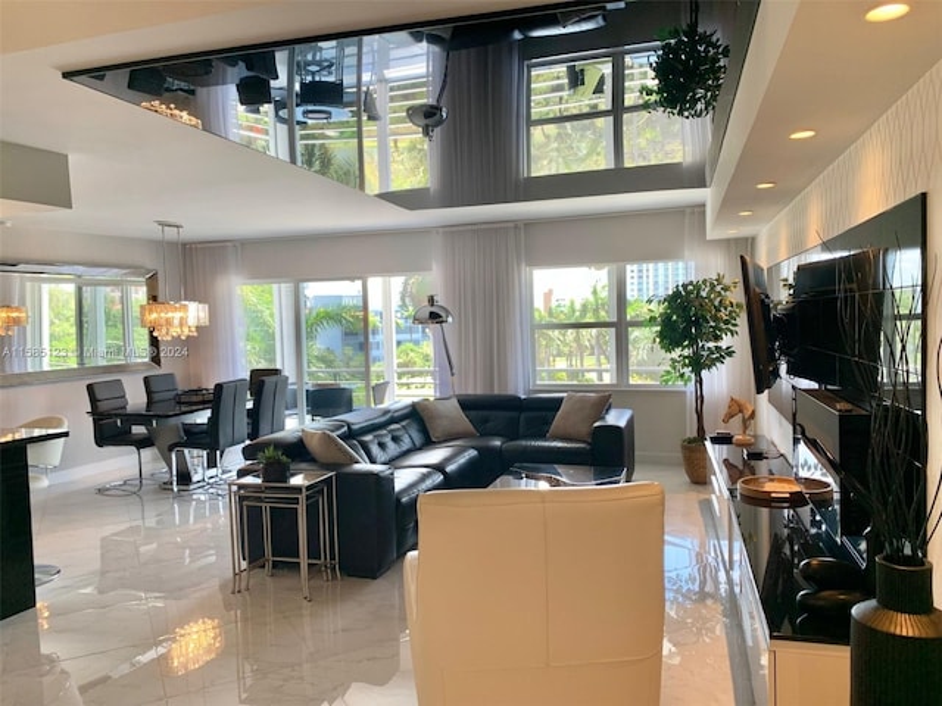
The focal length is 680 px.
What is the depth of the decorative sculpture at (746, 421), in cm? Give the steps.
Edge pixels: (740, 398), (737, 444)
True size ≈ 35.6 cm
Apparent size = √((740 − 737)² + (444 − 398)²) = 46 px
Distance from the camera = focal length × true size ÷ apparent size = 680 × 35.6 ÷ 46 = 526.3 cm
